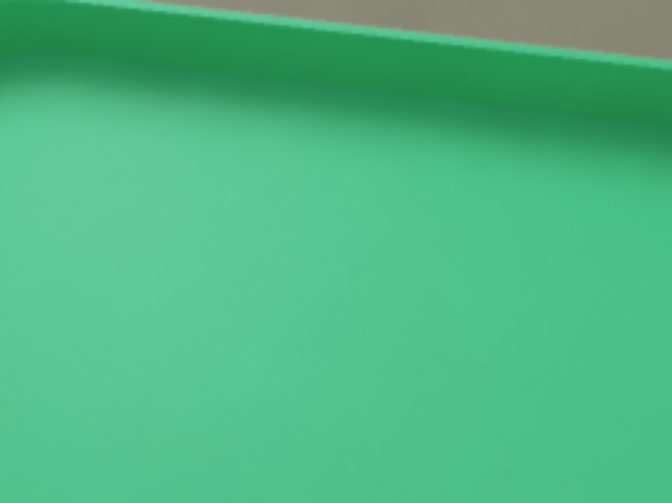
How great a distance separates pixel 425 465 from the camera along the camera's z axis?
21.2cm

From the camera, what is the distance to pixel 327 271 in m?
0.236

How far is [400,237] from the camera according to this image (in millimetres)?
243

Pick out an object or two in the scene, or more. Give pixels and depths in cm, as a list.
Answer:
- tray (279, 389): 21.9 cm

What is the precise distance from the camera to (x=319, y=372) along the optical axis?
22.2 centimetres
